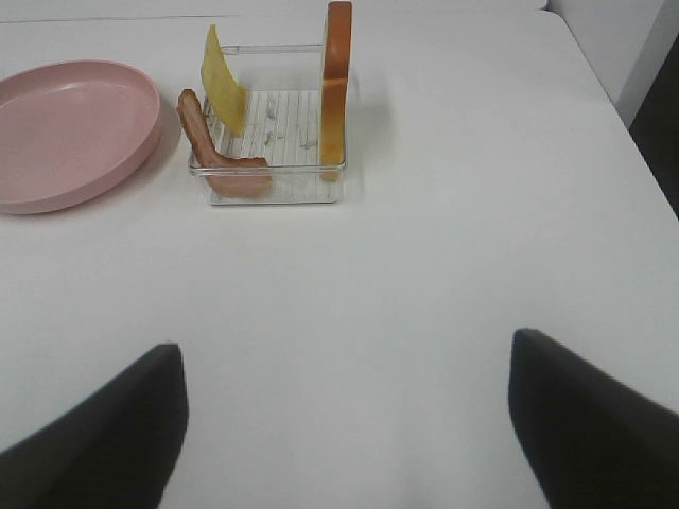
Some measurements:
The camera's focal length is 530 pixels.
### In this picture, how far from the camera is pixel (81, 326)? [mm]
399mm.

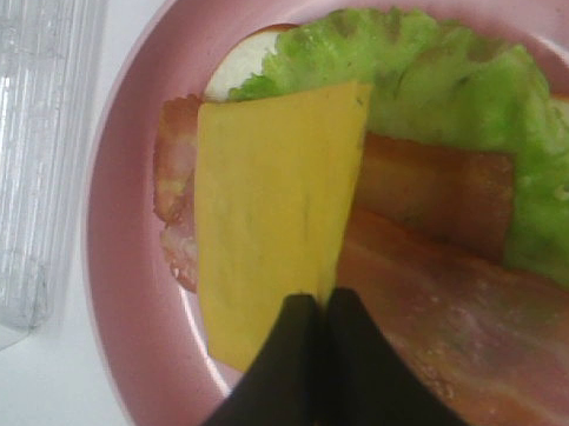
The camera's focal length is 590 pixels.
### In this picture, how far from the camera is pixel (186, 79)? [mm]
207mm.

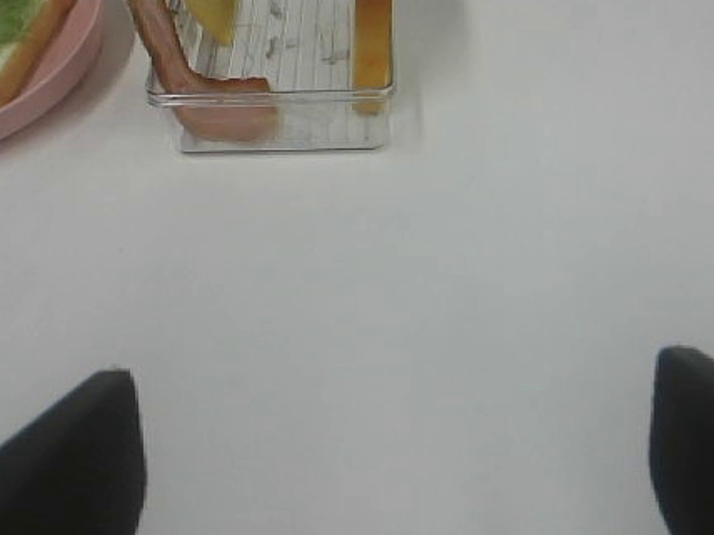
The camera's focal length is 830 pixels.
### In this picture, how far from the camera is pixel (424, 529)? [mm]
345mm.

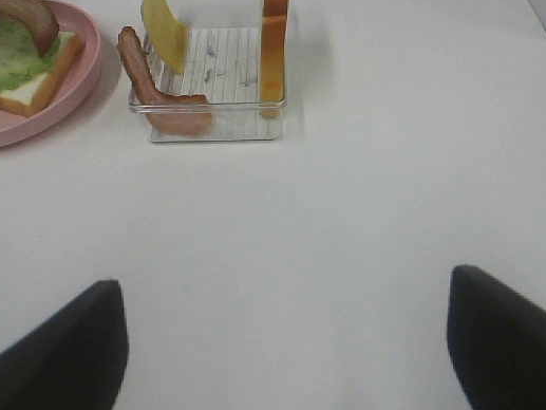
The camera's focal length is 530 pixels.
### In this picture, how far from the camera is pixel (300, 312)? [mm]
372mm.

